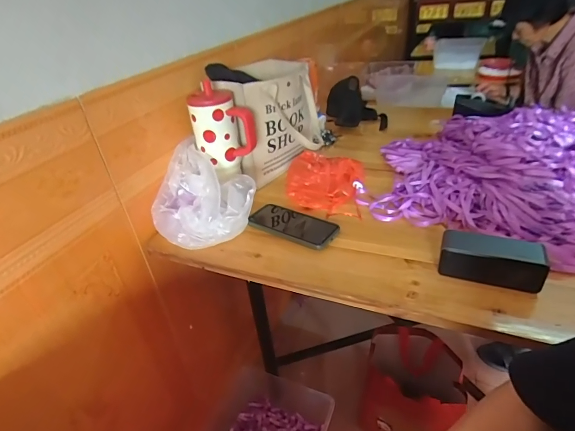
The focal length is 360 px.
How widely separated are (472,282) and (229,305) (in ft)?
2.564

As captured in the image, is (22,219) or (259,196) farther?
(259,196)

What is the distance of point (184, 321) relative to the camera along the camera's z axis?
84.7 centimetres

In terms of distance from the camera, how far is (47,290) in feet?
1.738

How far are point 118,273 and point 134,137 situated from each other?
248 millimetres

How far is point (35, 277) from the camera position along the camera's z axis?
0.511 m

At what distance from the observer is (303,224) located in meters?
0.902

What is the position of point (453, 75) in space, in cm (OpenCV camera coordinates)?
(111.1, -94.3, 241.3)

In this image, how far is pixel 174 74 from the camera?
2.306 ft

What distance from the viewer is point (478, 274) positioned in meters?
0.510

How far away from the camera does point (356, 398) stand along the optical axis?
116.7cm

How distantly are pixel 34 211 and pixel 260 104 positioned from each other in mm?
447

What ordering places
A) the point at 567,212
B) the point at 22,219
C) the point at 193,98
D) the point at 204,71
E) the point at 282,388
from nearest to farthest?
the point at 22,219
the point at 567,212
the point at 193,98
the point at 204,71
the point at 282,388

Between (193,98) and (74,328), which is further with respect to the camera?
(193,98)

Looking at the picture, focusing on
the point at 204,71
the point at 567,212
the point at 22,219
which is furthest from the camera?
the point at 204,71

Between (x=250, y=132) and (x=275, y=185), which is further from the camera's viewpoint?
(x=275, y=185)

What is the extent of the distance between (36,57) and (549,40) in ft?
6.242

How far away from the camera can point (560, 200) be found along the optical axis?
59.9cm

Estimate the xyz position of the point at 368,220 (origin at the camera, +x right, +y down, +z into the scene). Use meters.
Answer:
(0.151, 0.009, 0.670)

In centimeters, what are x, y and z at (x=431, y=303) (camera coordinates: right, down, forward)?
(19.7, 12.0, 49.1)

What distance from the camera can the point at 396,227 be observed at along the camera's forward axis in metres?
0.643

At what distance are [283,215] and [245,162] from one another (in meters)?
0.183

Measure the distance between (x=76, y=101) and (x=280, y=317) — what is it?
1.047 meters
